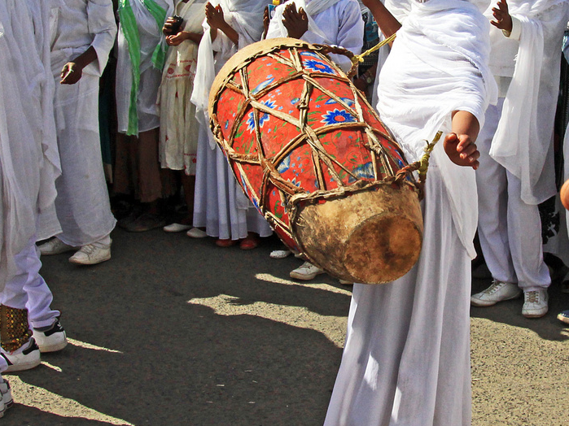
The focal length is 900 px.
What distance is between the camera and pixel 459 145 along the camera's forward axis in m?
2.93

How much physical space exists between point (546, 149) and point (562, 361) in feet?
4.63

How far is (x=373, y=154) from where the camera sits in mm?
2915

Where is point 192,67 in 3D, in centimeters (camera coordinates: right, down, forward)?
(-65, -105, 664)

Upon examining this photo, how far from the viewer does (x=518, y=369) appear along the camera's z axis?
4.32m

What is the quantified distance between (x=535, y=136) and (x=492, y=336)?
1.27 m

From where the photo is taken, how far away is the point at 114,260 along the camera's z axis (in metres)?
6.14

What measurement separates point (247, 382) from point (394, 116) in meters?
1.56

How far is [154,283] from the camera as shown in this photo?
18.6 feet

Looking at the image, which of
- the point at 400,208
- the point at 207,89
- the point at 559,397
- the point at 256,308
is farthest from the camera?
the point at 207,89

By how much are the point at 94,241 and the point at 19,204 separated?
220cm

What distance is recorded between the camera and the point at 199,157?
649 centimetres

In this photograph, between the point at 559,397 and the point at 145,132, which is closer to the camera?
the point at 559,397

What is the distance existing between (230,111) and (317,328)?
1.91 metres

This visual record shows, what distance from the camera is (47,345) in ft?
15.2

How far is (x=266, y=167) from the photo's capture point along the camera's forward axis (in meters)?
3.01

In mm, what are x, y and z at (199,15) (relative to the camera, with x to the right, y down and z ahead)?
(-603, -1420, 6566)

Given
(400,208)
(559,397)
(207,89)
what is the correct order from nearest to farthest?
1. (400,208)
2. (559,397)
3. (207,89)

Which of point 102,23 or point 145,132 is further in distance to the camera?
point 145,132

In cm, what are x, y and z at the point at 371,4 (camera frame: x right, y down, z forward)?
(38, -93, 398)

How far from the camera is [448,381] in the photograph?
10.6ft

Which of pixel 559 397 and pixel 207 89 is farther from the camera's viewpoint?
pixel 207 89

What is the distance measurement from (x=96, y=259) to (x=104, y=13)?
5.11 feet
